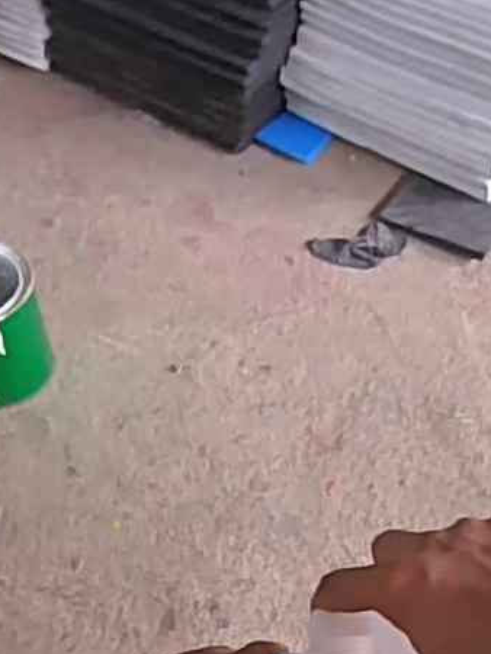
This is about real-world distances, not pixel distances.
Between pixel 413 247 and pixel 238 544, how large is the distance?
1.397 feet

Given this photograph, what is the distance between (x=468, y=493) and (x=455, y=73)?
455 mm

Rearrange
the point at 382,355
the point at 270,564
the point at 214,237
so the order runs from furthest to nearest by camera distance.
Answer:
the point at 214,237 → the point at 382,355 → the point at 270,564

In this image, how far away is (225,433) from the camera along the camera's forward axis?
913 millimetres

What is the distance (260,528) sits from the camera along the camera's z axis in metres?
0.84

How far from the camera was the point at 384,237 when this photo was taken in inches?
42.23

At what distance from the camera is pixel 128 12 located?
112.2 centimetres

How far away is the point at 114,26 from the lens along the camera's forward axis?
3.789ft

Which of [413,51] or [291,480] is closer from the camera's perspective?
[291,480]

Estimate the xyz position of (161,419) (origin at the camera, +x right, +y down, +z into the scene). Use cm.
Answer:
(-8.2, 9.2, 92.2)

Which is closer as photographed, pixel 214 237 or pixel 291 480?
pixel 291 480

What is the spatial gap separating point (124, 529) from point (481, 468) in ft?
1.14

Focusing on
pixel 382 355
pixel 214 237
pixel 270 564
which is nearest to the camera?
pixel 270 564

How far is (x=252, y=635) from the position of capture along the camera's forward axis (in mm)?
777

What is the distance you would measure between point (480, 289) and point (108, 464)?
0.45 metres

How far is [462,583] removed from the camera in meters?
0.41

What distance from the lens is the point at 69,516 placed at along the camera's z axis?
0.85 m

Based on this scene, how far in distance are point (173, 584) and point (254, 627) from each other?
0.08 m

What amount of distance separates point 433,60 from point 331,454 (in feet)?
1.46

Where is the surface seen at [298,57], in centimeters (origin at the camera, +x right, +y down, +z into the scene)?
(6.2, -30.3, 111.7)

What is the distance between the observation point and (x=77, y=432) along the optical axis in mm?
909

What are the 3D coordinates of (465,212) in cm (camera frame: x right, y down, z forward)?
(25.6, -13.0, 110.0)
